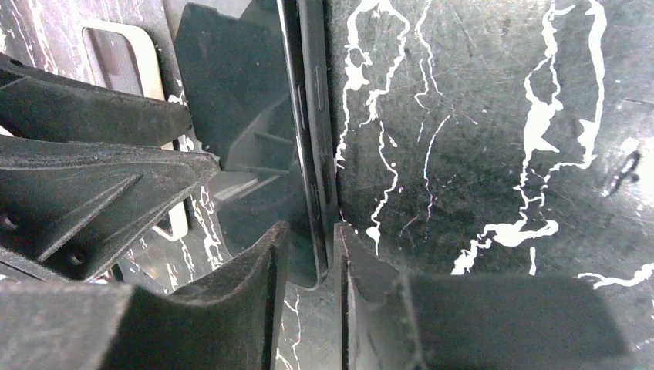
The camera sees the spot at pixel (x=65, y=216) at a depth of 13.7 cm.
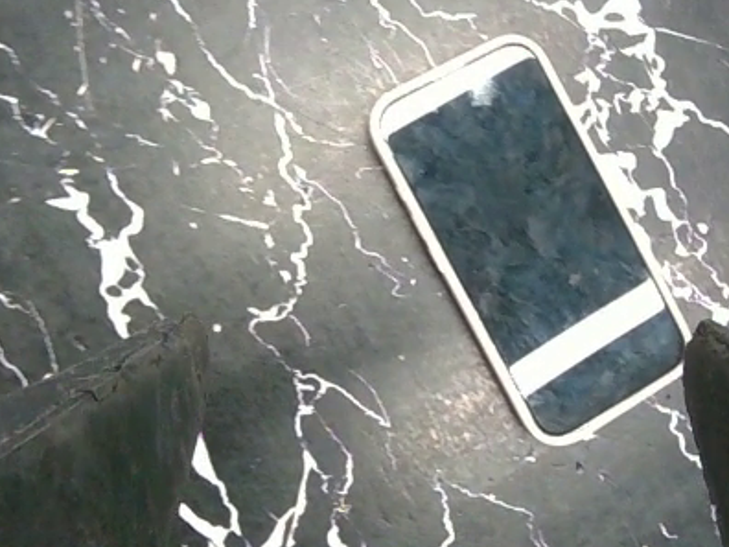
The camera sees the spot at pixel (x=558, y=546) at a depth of 31.5 cm.
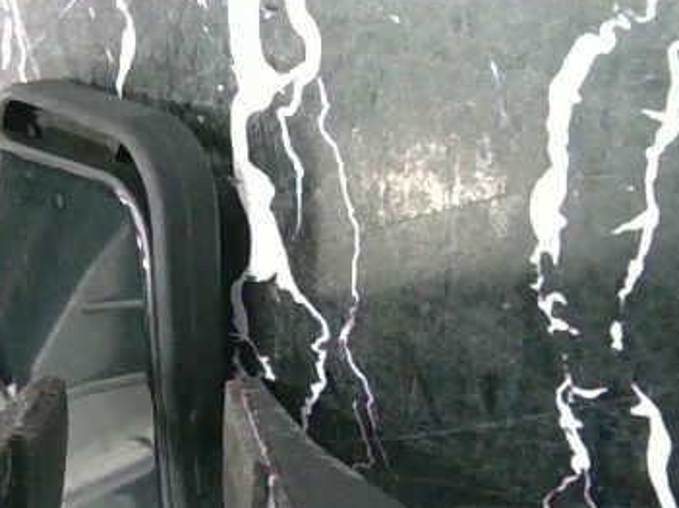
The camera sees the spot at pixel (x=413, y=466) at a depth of 12.9 cm.
